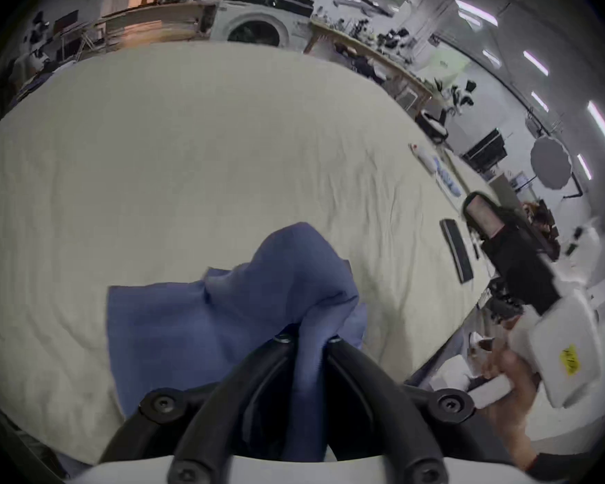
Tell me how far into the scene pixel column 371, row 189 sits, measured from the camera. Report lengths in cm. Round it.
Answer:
33 centimetres.
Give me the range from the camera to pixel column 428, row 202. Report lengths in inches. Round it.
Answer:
16 inches.
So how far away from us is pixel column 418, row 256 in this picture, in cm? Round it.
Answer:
31 centimetres.
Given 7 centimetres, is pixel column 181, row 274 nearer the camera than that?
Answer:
Nope.
